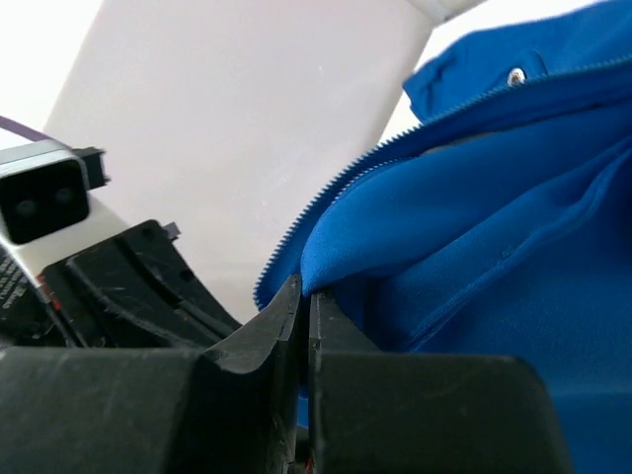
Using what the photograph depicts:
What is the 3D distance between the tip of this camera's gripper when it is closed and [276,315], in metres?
0.05

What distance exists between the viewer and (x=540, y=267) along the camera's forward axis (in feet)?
0.48

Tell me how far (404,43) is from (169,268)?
77.6 centimetres

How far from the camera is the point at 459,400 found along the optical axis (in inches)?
1.24

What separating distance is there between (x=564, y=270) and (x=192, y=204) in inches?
26.82

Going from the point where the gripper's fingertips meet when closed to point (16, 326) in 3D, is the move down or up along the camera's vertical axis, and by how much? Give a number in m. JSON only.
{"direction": "down", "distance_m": 0.037}

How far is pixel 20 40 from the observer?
60.2cm

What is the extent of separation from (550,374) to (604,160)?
0.09m

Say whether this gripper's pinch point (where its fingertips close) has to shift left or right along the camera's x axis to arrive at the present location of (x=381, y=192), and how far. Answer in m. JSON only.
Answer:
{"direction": "right", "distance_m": 0.027}

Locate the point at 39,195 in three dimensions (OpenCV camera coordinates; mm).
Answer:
(-146, -20, 196)

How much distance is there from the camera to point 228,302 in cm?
78.6

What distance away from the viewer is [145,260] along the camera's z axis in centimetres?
21.0

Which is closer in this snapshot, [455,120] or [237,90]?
[455,120]

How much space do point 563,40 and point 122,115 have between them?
0.67m

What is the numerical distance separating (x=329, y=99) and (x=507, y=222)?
2.275 ft

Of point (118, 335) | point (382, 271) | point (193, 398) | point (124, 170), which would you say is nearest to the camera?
point (193, 398)

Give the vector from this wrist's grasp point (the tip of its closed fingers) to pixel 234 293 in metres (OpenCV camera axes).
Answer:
(-0.178, 0.102, 0.639)

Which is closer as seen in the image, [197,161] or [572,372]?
[572,372]

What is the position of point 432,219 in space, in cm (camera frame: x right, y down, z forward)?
(4.0, -0.5, 14.7)

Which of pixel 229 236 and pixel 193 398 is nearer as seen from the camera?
pixel 193 398

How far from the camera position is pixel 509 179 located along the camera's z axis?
0.510 feet

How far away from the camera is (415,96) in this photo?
70.1 cm

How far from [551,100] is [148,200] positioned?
689 mm

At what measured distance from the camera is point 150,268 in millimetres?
208

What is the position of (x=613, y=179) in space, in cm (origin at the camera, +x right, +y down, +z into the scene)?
(11.6, -2.2, 15.3)

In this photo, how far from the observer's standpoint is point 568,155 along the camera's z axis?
159 millimetres

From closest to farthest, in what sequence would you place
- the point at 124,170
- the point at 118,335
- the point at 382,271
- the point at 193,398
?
the point at 193,398
the point at 382,271
the point at 118,335
the point at 124,170
